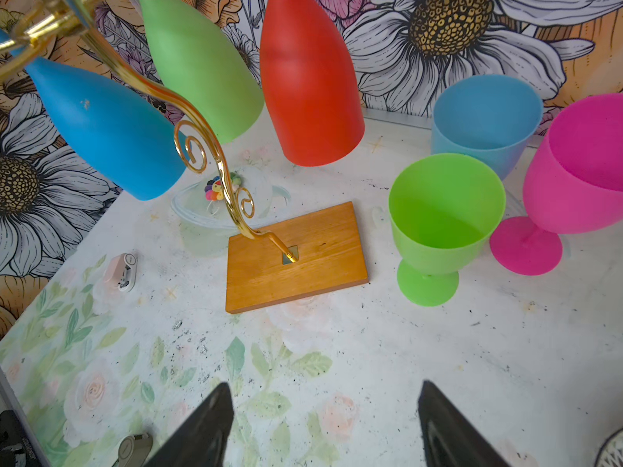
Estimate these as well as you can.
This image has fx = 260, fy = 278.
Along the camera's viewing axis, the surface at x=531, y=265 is 11.8 in out.
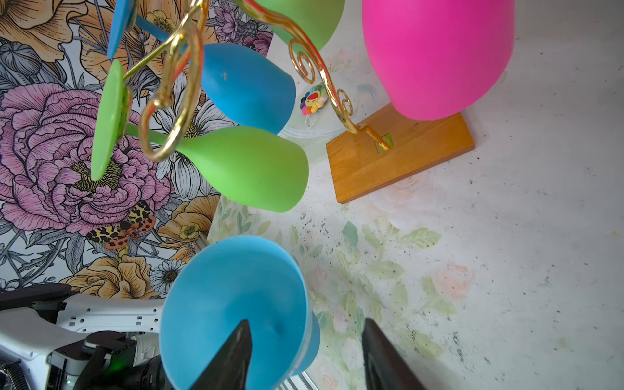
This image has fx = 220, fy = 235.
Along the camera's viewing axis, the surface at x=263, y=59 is 9.7 in out.
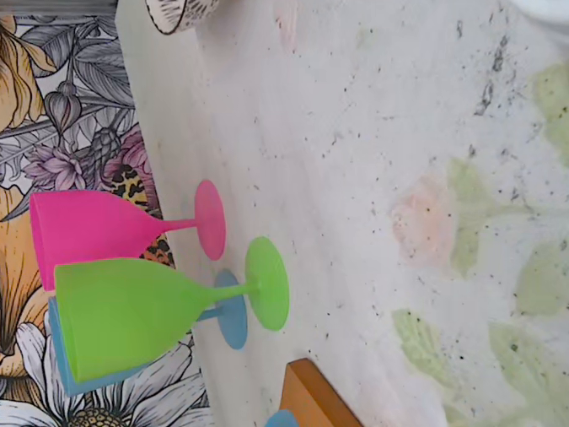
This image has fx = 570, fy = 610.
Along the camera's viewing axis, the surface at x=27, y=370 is 24.2 in out.
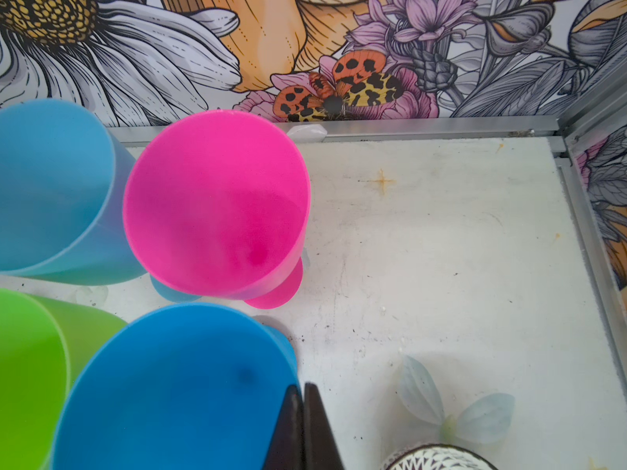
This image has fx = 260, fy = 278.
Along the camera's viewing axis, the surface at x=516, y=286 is 10.9 in out.
